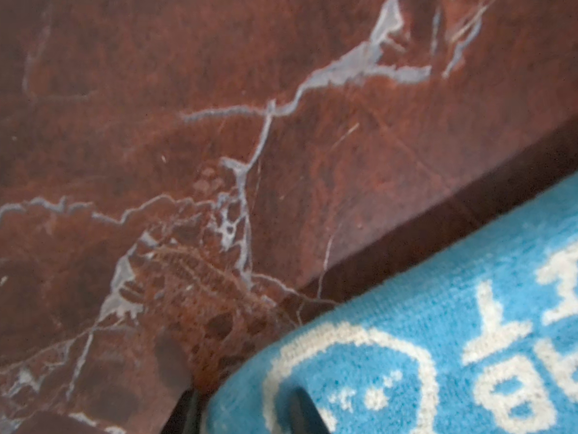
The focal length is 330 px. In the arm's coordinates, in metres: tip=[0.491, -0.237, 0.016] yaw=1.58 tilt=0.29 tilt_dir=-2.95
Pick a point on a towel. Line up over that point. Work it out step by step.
Towel: at (508, 382)
Going straight down, the gripper lands at: (244, 413)
Error right in the picture ≈ 0.069 m
Error up in the picture ≈ 0.012 m
Picture right, in the arm's axes = (cos(yaw), sin(yaw)) = (cos(1.58), sin(1.58)) = (-0.009, 1.000)
Picture up, in the arm's axes = (-sin(yaw), cos(yaw)) = (-1.000, -0.009)
Move = error right * picture right + error up * picture up = 0.069 * (-0.009, 1.000) + 0.012 * (-1.000, -0.009) = (-0.013, 0.069) m
New position = tip + move = (0.491, -0.237) + (-0.013, 0.069) = (0.478, -0.168) m
Length of the move = sqrt((-0.013)^2 + 0.069^2) = 0.070 m
Lined up before moving (within 0.02 m)? 0.070 >= 0.02, so no
